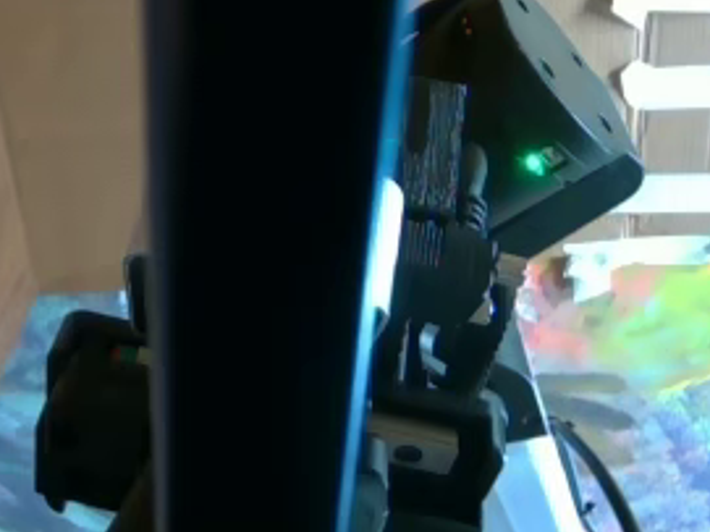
Give an estimate of the distance between the point at (x=268, y=32) and the spot at (x=685, y=38). Measure in cm. Return JSON.

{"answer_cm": 106}

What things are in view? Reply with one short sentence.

A dark blurry bar, black mechanical parts, a black device with a green light, a dark cable, a colourful patterned surface and some white slats are in view.

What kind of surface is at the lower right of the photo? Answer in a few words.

A multicoloured, paint-like patterned surface

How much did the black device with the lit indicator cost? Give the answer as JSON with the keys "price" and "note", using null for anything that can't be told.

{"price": null, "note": "The photo doesn't show what the device cost."}

Depth to the spot at (x=32, y=161), please. Measure in cm. Return JSON.

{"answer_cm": 97}

